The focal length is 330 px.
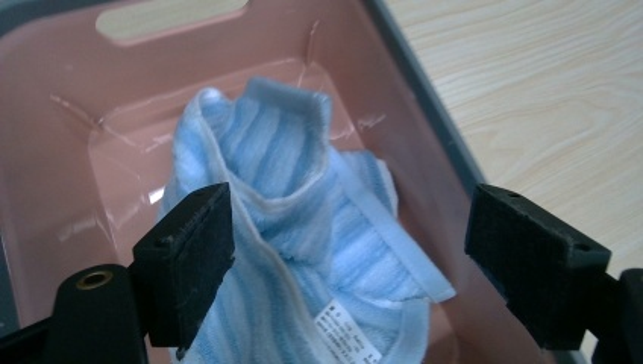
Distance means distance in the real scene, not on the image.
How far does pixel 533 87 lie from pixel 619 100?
0.256 feet

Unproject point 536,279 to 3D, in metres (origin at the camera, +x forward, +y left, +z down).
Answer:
(0.072, -0.047, 0.022)

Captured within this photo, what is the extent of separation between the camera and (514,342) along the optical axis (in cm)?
16.5

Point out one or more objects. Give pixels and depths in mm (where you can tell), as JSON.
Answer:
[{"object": "pink bin", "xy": [67, 152], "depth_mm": 197}, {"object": "small white tag", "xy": [346, 335]}]

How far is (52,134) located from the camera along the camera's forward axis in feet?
0.615

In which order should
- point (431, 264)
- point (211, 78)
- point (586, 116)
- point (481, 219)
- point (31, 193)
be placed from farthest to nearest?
1. point (586, 116)
2. point (211, 78)
3. point (431, 264)
4. point (31, 193)
5. point (481, 219)

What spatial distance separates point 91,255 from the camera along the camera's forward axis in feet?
0.603

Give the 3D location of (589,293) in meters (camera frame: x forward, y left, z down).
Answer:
(0.065, -0.054, 0.022)

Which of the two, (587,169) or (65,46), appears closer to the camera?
(65,46)

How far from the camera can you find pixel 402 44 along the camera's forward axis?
0.164 meters

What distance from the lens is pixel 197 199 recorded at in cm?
8.4

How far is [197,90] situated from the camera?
9.31 inches

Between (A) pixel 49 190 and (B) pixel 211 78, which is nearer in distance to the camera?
(A) pixel 49 190

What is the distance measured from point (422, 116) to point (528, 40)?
0.203 metres

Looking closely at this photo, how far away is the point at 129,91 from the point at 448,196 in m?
0.211

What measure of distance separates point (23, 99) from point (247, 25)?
0.128 meters

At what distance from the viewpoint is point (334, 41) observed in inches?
8.74

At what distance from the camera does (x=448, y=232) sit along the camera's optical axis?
0.182m
